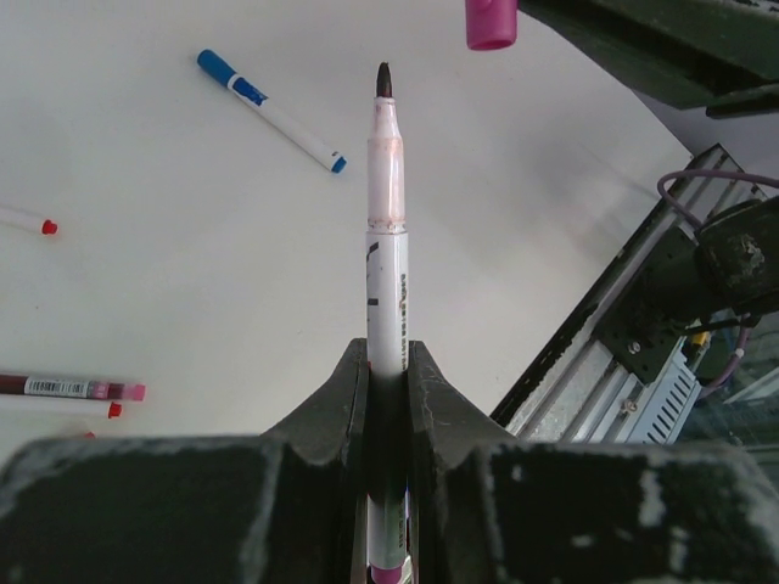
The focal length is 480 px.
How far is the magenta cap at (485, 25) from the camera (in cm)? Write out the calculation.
Real span ≈ 1.1 cm
Endpoints: (466, 25), (516, 25)
Span in the image = 516 − 466 = 50 px
Depth = focal length × real span / span in the image = 480 × 1.1 / 50 = 10.6 cm
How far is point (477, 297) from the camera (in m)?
0.402
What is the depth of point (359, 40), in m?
0.466
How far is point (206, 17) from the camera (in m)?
0.405
